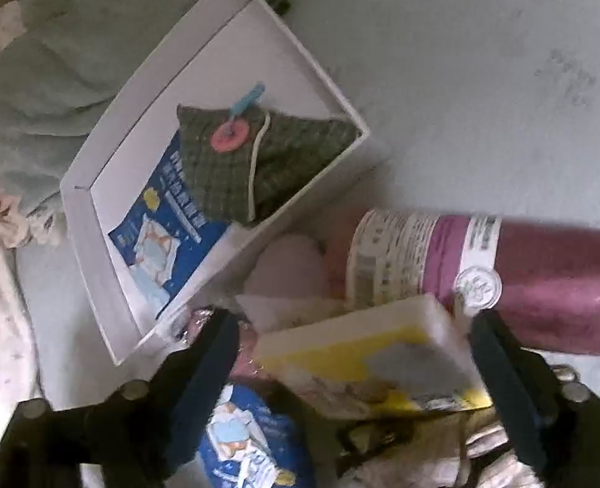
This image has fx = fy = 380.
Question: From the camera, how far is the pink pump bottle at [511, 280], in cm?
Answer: 12.4 cm

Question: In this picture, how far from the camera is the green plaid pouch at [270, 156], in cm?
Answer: 20.4 cm

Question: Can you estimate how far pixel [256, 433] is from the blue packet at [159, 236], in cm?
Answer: 17.1 cm

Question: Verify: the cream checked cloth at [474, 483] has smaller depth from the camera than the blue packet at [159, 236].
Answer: yes

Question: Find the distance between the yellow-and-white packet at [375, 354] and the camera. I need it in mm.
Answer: 139 mm

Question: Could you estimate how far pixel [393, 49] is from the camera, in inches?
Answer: 8.3 in

